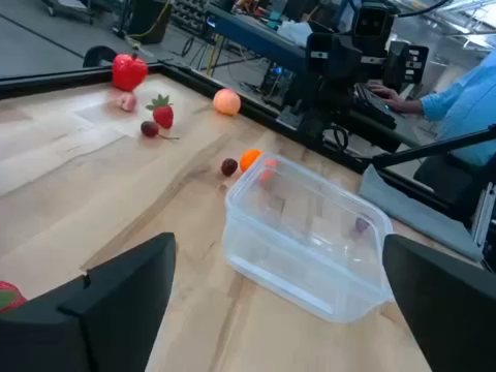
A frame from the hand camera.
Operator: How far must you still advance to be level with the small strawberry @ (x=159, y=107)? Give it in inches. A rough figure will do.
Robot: ~14 inches
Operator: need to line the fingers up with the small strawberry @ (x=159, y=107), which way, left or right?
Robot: Left
